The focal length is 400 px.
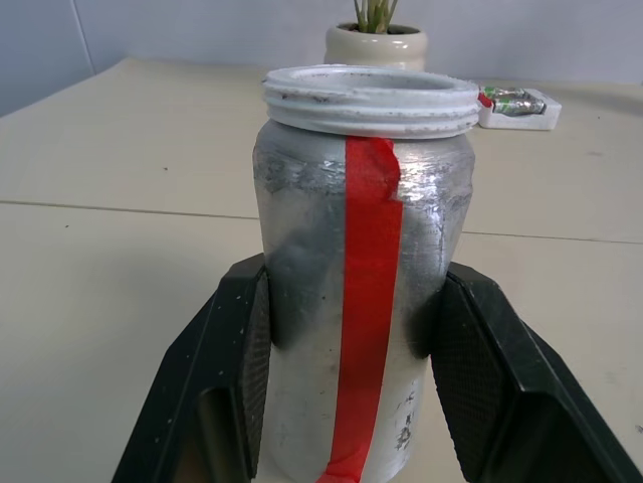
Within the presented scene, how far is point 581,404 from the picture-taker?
0.059 meters

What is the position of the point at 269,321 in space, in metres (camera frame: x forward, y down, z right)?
(0.088, 0.017, -0.011)

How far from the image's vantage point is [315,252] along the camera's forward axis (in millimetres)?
72

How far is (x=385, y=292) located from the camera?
0.073 m

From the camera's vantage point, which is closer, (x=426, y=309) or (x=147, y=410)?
(x=147, y=410)

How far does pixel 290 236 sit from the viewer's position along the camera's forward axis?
0.074 m

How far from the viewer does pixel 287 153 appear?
0.231 ft

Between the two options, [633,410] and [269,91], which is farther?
[633,410]

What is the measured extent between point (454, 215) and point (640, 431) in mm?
119

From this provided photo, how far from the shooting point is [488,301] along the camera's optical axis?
73 millimetres

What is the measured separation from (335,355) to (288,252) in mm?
23

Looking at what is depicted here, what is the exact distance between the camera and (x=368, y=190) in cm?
6.6

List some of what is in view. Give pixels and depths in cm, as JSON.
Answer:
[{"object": "open-topped jar", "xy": [364, 302], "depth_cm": 7.4}]

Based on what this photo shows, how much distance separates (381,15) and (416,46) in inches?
3.20

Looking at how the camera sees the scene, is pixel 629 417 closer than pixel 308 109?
No

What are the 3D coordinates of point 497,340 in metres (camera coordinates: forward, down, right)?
(0.064, 0.016, 0.029)

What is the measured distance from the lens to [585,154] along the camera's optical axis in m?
0.353
